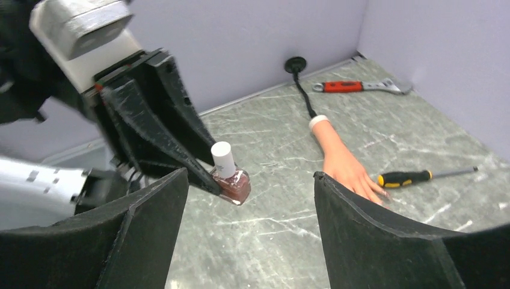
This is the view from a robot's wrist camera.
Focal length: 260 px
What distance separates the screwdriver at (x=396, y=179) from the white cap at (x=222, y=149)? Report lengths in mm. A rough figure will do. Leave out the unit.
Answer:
420
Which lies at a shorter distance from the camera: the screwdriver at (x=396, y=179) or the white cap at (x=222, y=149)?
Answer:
white cap
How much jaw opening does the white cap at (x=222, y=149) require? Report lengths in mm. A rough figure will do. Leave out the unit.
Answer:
15
